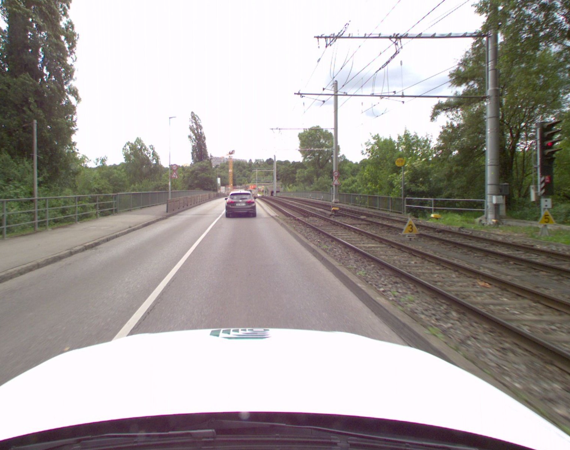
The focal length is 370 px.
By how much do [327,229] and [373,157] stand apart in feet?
53.2

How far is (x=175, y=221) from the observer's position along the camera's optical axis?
17939 mm

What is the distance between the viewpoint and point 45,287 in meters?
5.85

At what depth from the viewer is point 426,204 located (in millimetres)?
21997

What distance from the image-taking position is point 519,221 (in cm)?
1670

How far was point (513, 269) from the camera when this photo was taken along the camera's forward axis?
836cm

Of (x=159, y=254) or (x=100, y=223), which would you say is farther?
(x=100, y=223)

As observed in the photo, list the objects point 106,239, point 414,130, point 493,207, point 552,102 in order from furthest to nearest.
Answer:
point 414,130
point 552,102
point 493,207
point 106,239

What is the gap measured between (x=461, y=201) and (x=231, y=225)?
15.3 m

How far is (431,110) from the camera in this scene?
895 inches

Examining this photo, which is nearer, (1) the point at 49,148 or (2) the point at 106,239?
(2) the point at 106,239

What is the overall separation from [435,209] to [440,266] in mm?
14753

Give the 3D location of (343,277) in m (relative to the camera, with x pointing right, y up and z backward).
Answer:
(0.93, -0.86, -6.46)

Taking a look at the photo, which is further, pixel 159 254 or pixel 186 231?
pixel 186 231

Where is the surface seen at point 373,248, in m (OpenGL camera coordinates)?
(2.42, -0.62, -10.96)

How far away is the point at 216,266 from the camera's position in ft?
24.3

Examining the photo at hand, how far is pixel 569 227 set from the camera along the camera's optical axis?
13905 millimetres

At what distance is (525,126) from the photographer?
1965 cm

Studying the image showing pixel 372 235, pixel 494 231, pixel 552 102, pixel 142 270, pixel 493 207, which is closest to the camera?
pixel 142 270

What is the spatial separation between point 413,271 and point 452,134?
648 inches

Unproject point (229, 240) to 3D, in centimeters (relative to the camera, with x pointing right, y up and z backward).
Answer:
(-178, -46, -1123)

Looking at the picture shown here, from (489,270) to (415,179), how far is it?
1704cm

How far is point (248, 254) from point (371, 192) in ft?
72.4
